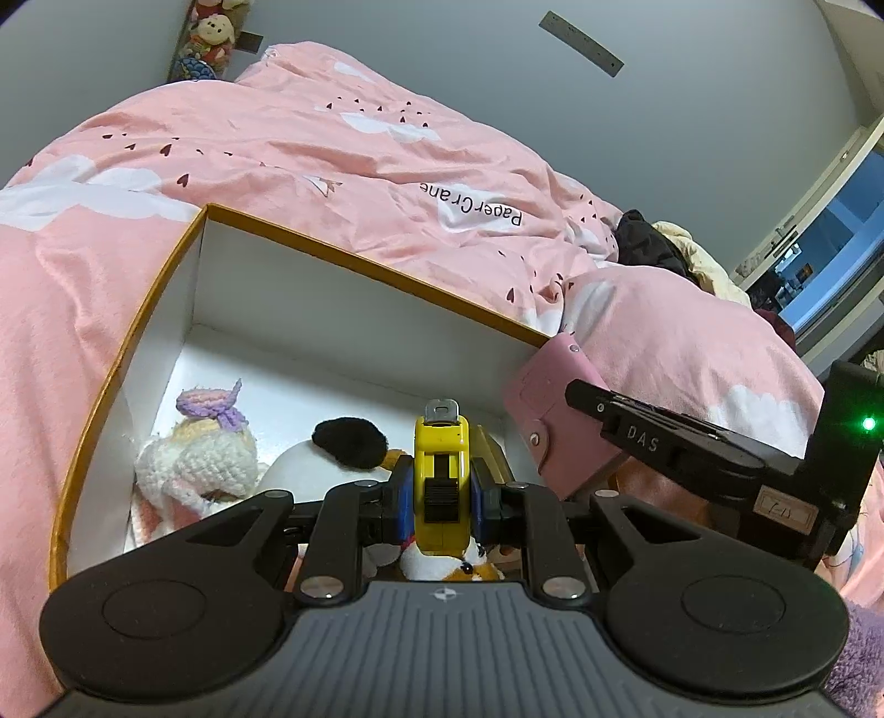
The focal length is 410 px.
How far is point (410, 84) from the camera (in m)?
1.464
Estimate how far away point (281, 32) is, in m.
1.214
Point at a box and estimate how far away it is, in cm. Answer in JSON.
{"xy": [324, 332], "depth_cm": 28.6}
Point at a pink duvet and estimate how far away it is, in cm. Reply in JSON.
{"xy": [314, 146], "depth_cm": 46.3}
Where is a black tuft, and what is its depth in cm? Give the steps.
Position in the image: (354, 442)
Endpoints: (336, 460), (367, 421)
Span in pixels = √((367 − 336)² + (460 − 421)²) = 50 px
True span ≈ 2.4 cm
Distance = focal length × true span / span in pixels = 410 × 2.4 / 50 = 19.7 cm
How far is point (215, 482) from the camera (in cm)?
16.6
